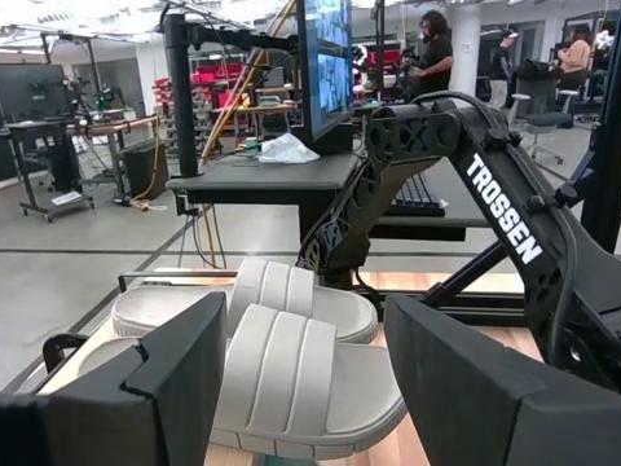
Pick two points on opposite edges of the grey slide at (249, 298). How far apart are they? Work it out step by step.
True size ≈ 24.8 cm
Edge pixels: (122, 295), (369, 302)
Size in pixels = √((369 − 122)² + (302 − 295)²) = 247 px
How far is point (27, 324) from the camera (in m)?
2.43
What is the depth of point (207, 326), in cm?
8.4
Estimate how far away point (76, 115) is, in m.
4.23
